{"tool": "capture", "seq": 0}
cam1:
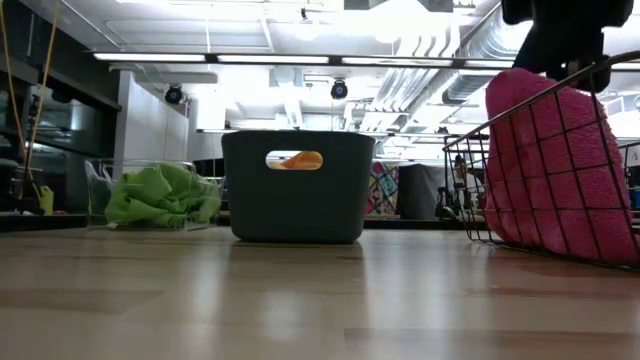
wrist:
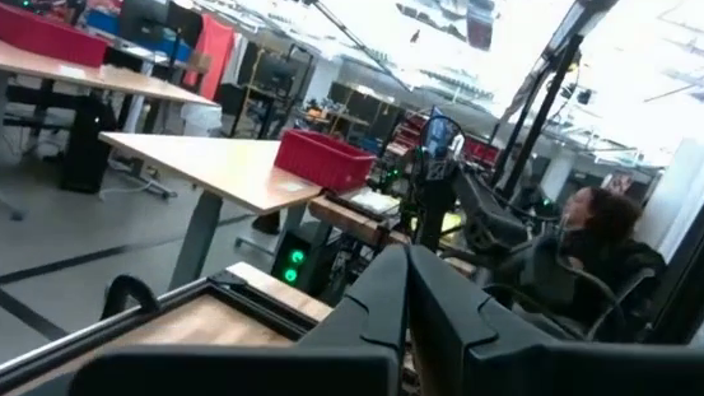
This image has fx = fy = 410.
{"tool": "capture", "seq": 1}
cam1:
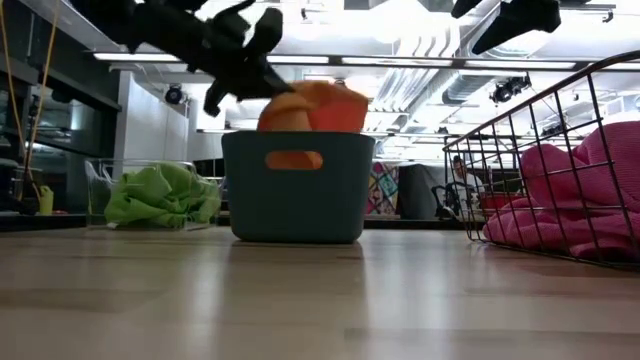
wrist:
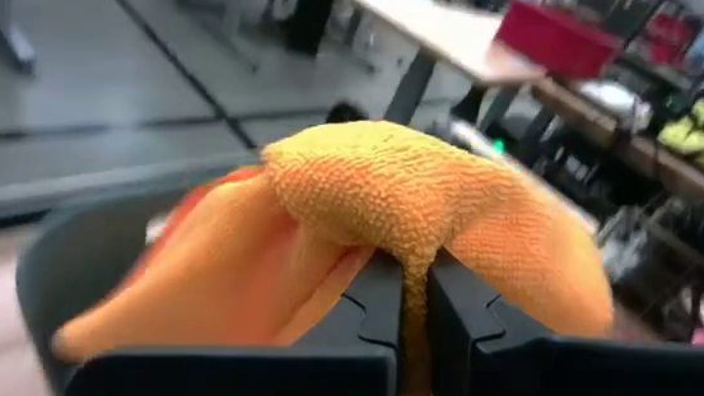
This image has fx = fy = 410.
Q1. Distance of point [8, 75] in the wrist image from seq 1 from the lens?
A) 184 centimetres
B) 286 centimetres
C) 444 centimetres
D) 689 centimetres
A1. A)

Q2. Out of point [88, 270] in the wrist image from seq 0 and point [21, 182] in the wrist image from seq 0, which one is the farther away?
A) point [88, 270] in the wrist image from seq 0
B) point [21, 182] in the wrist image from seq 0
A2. B)

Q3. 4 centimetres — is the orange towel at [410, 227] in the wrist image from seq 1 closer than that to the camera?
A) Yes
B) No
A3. B)

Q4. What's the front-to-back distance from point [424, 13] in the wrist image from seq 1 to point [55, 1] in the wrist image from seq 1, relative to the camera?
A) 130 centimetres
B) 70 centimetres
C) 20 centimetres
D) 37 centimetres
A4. B)

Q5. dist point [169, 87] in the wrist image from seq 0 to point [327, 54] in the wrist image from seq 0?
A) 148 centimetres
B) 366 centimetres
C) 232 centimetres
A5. C)

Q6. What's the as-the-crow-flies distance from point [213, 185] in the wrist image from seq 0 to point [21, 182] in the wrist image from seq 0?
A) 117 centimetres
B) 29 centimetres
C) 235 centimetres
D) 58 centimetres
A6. C)

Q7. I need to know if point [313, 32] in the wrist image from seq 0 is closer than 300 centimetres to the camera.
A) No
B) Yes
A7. A)

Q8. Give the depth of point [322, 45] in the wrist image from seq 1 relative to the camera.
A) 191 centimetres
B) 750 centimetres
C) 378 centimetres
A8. C)

